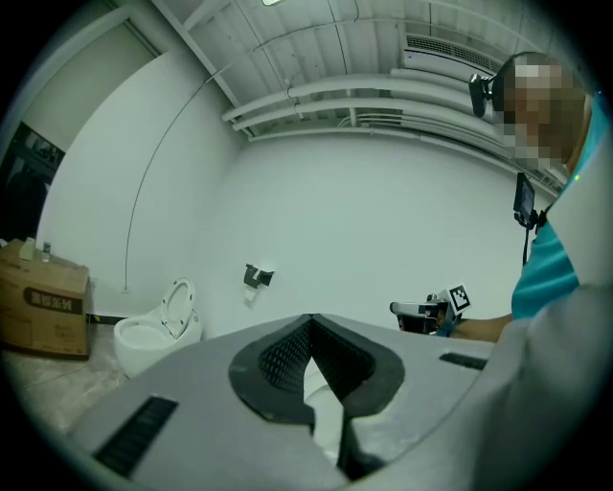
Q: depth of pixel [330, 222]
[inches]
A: Around 39.2 inches.
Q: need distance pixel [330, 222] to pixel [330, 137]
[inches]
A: Around 38.7 inches.
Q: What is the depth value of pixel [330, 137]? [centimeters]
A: Around 127.2 centimeters.
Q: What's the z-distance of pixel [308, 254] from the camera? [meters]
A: Around 0.974 meters.
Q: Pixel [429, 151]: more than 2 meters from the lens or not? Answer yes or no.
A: No.
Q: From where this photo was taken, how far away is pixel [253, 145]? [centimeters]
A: Around 163.0 centimeters.
